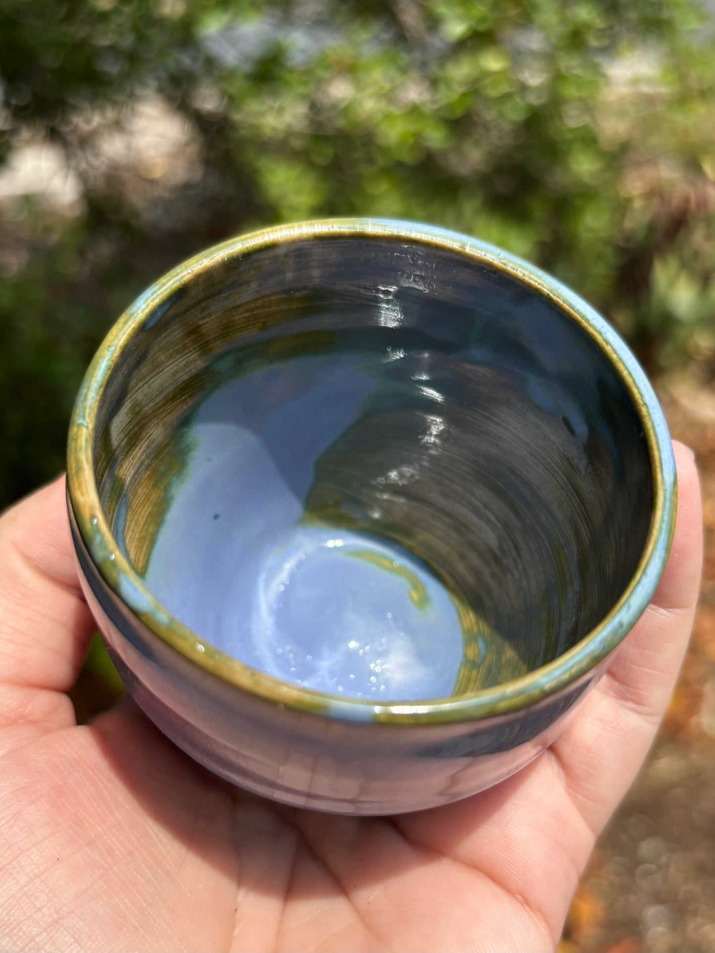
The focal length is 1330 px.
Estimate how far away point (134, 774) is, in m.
0.220
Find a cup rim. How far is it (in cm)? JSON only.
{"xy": [320, 700], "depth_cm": 17.3}
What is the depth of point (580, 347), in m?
0.212
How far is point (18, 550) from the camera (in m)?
0.231
